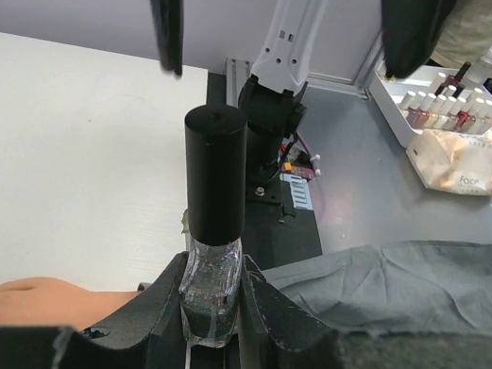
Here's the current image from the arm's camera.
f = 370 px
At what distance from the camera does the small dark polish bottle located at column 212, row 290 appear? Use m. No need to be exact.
0.11 metres
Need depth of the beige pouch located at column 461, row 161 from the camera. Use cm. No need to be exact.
60 centimetres
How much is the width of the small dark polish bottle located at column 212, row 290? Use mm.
16 millimetres
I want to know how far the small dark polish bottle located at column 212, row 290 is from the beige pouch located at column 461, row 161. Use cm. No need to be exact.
64 centimetres
